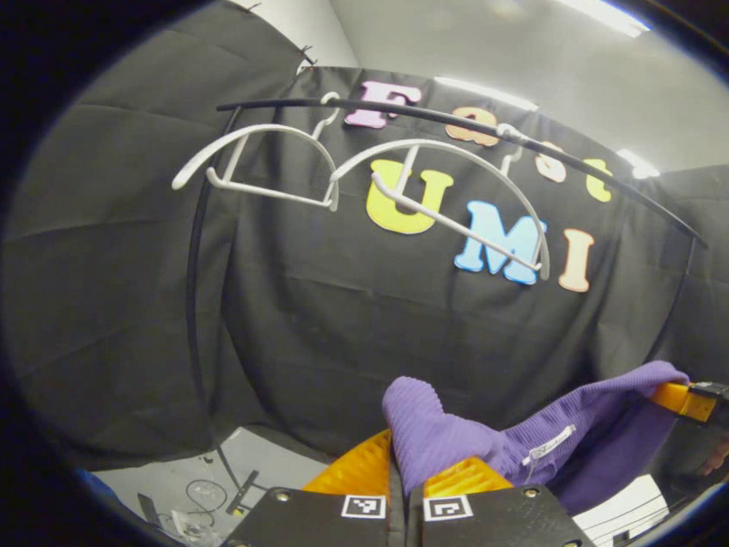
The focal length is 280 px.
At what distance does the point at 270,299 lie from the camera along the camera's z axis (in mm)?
1067

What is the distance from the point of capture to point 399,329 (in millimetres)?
1046

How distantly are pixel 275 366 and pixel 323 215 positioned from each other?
73.9 cm

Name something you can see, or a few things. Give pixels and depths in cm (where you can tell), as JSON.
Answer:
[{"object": "purple garment", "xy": [537, 440]}, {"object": "dark rail", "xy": [466, 122], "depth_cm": 31.2}]

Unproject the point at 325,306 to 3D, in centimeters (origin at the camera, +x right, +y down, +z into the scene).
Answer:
(-15.8, 14.4, 106.6)

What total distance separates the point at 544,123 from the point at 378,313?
55.56 inches

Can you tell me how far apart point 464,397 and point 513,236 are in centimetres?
82.8

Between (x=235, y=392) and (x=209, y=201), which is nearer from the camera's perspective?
(x=209, y=201)

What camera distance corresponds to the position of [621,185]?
10.28 inches

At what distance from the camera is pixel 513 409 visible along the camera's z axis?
1.028 meters

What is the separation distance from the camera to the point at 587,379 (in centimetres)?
86.0

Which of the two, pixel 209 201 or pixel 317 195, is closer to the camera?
pixel 209 201

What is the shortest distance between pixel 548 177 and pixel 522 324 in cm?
81.1

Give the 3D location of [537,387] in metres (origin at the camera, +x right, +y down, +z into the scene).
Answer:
(0.823, 0.624, 1.017)

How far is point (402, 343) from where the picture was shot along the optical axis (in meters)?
1.042

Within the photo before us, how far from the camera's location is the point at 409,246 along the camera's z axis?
1065mm

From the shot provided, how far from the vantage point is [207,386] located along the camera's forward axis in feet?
3.032
